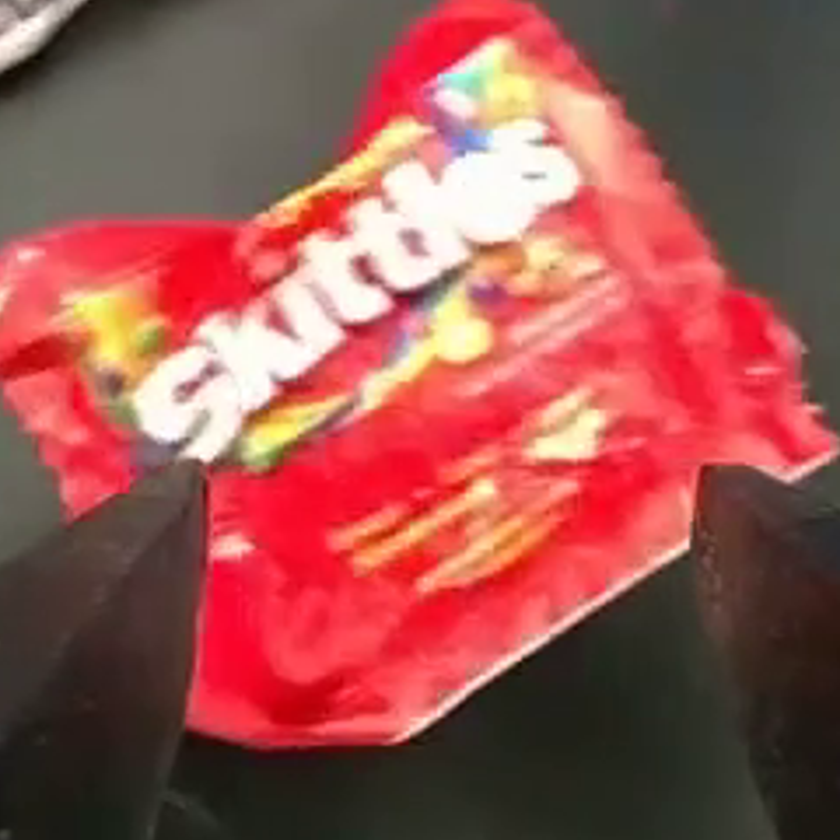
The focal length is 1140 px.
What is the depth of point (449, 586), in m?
0.123
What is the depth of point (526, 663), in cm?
13.3
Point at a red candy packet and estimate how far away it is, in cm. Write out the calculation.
Pixel: (407, 365)
Opposite edges: (288, 194), (558, 636)
Size in the image = sqrt((558 - 288)^2 + (636 - 194)^2) = 518 px
Real size: about 5.7 cm
Depth = focal length * real size / size in the image = 1140 * 5.7 / 518 = 12.5 cm
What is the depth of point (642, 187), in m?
0.128
